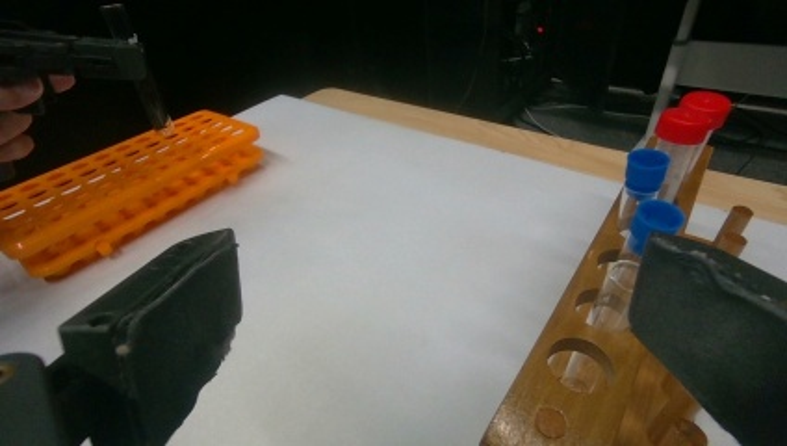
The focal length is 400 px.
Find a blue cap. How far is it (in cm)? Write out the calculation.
Position in the image: (648, 160)
Opposite edges: (647, 149), (647, 192)
Size in pixels = 192 - 149 = 43 px
Real size ≈ 2.0 cm
Distance from the camera = focal length * real size / size in pixels = 400 * 2.0 / 43 = 18.6 cm
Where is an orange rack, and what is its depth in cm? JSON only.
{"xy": [82, 209], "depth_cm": 35.1}
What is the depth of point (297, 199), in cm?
41.1
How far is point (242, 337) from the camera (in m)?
0.281
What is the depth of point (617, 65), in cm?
185.0
